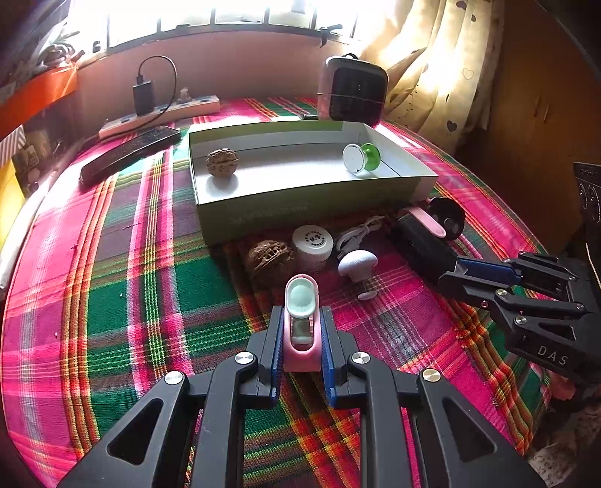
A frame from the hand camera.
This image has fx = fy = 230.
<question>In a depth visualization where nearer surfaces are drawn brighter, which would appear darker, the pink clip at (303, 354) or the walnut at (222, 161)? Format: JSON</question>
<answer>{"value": "the walnut"}</answer>
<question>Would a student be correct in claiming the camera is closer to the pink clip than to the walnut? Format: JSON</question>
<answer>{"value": "yes"}</answer>
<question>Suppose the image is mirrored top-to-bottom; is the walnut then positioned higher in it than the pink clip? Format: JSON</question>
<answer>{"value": "no"}</answer>
